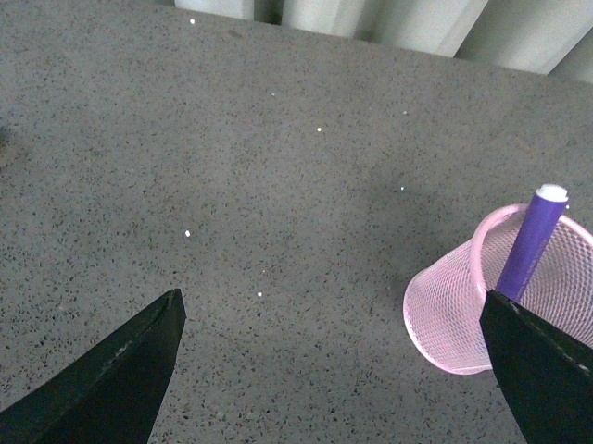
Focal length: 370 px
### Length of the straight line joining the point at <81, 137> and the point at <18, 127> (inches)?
1.9 inches.

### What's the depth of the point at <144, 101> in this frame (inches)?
12.7 inches.

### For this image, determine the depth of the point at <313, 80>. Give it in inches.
14.6 inches.

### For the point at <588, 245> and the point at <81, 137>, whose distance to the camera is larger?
The point at <81, 137>.

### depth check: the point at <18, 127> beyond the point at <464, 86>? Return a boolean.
False

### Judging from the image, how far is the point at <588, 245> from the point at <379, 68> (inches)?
11.0 inches.

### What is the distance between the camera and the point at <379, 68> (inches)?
15.6 inches.

